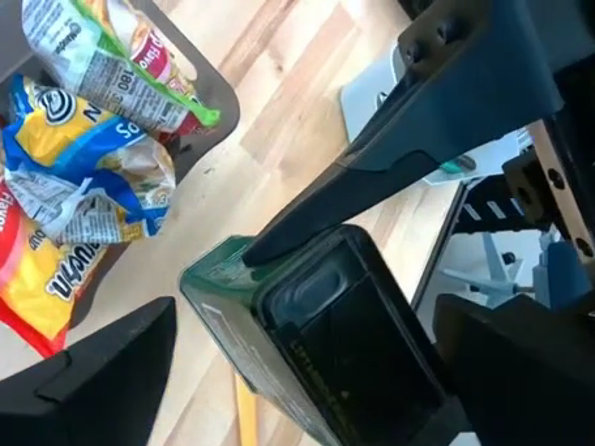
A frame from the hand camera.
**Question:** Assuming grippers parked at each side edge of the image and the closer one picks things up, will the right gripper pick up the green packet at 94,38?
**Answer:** No

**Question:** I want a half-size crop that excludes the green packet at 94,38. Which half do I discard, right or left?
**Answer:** Left

